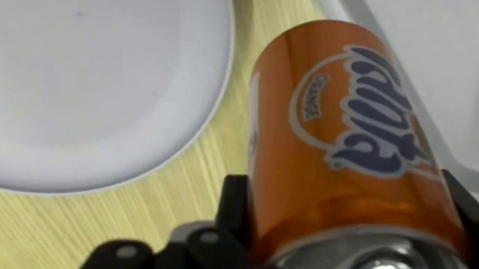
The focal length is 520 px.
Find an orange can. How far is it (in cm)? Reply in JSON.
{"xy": [344, 171], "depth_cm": 12.8}
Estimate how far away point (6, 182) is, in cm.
37.2
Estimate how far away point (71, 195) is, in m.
0.38
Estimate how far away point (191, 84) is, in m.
0.33
